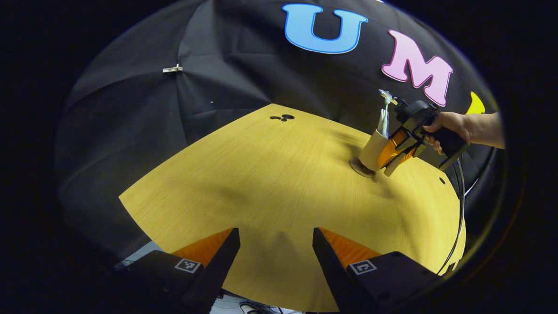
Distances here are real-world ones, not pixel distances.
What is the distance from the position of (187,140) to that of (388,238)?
886 millimetres

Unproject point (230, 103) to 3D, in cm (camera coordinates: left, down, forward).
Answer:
(24.0, -30.5, 69.3)

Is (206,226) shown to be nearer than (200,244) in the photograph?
No

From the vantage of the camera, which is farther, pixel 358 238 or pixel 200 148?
pixel 200 148

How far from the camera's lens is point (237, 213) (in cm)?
22.7

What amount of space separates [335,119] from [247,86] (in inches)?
18.19

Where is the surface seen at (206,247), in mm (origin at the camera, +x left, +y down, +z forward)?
(60, 83, 92)

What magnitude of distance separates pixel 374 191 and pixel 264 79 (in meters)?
0.68

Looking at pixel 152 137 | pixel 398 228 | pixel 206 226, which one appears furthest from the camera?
pixel 152 137

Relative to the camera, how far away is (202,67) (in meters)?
0.53

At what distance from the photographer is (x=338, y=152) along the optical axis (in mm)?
445

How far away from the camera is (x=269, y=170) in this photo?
0.33m

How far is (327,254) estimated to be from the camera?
0.09 meters

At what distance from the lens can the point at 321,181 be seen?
324 millimetres

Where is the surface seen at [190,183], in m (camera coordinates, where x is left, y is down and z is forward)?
(0.177, 0.058, 0.260)

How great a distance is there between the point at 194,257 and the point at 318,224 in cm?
20.8

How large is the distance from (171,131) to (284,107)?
57.4cm

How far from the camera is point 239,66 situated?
1.937 feet

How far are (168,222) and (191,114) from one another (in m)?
0.62

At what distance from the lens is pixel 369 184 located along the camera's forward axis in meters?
0.34

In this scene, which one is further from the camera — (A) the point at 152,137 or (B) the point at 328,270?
(A) the point at 152,137

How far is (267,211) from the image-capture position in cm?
23.9

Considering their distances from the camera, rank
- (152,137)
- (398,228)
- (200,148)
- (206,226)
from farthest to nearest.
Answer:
(152,137) > (200,148) > (398,228) > (206,226)
